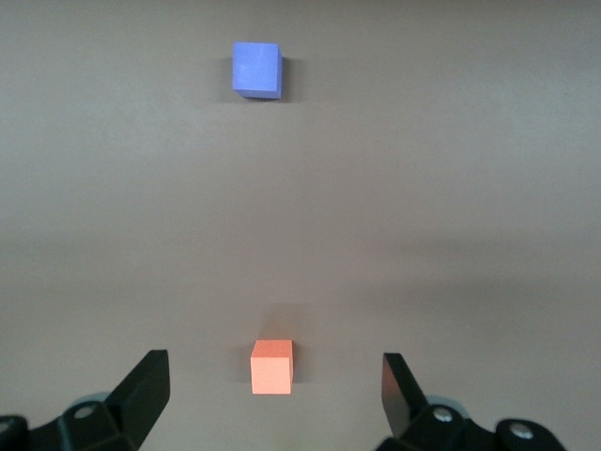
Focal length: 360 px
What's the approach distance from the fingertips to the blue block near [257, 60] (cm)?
About 34.1 cm, forward only.
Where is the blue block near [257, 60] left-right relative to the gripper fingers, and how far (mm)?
Should be 45 mm left.
